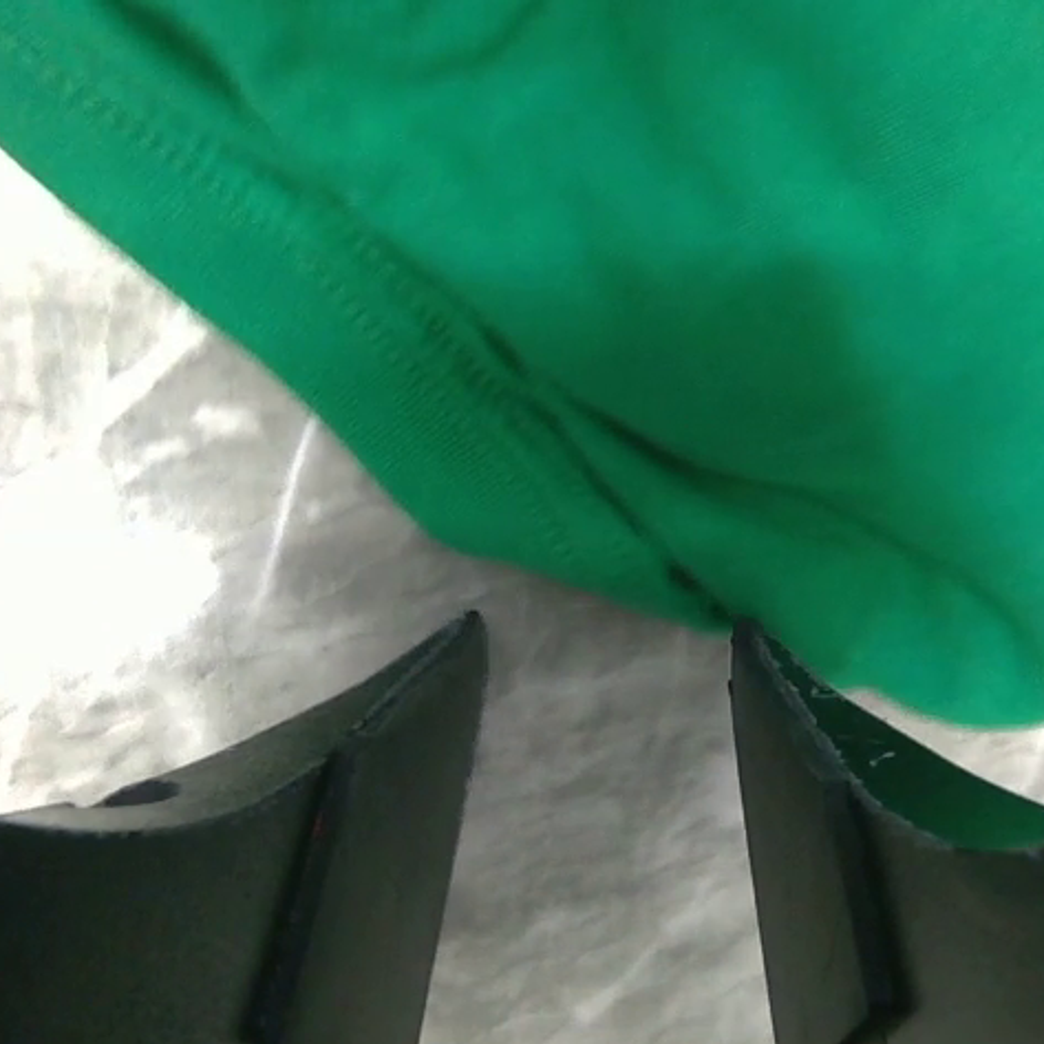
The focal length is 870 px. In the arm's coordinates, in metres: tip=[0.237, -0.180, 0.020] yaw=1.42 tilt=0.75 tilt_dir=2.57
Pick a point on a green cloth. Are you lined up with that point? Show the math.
Green cloth: at (901, 332)
Going straight down, the gripper lands at: (585, 621)
Offset right in the image ≈ 0.032 m
Offset up in the image ≈ 0.051 m
Image right, in the arm's axes = (cos(yaw), sin(yaw)) = (cos(1.42), sin(1.42)) = (0.150, 0.989)
Image up, in the arm's axes = (-sin(yaw), cos(yaw)) = (-0.989, 0.150)
Move = offset right × image right + offset up × image up = 0.032 × (0.150, 0.989) + 0.051 × (-0.989, 0.150) = (-0.046, 0.039) m
New position = tip + move = (0.237, -0.180) + (-0.046, 0.039) = (0.191, -0.141) m
Length of the move = √((-0.046)² + 0.039²) = 0.060 m
Lined up (within 0.02 m)? 0.060 ≥ 0.02, so no
